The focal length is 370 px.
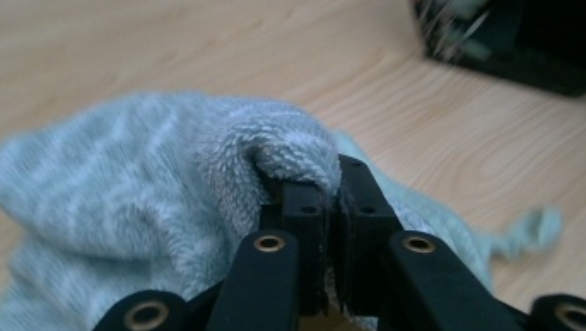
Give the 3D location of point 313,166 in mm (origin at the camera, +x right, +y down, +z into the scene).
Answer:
(5, 0, 95)

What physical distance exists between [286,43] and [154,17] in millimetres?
126

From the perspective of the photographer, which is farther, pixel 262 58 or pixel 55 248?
pixel 262 58

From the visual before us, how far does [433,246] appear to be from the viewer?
70mm

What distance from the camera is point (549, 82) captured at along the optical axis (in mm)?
261

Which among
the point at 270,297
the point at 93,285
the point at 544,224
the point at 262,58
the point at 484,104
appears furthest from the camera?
the point at 262,58

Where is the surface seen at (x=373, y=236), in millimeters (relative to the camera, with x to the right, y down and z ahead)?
(17, 15, 78)

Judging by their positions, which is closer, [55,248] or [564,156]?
[55,248]

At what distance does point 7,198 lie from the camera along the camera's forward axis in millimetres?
158

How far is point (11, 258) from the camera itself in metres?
0.168

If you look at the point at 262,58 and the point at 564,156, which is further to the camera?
the point at 262,58

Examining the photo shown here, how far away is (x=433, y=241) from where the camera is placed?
0.237 feet

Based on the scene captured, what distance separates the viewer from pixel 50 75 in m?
0.269

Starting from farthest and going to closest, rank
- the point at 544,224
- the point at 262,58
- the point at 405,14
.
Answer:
1. the point at 405,14
2. the point at 262,58
3. the point at 544,224

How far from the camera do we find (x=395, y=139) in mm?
232

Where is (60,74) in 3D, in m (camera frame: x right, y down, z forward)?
(-0.173, -0.068, 0.270)

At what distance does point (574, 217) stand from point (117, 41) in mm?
337

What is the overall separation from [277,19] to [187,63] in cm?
9.8

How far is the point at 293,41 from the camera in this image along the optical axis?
0.306 meters

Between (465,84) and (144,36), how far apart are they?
0.257 metres

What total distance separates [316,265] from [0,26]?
38.0 centimetres

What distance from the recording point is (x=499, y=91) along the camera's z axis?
26.6 cm

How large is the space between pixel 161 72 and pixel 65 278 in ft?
0.560
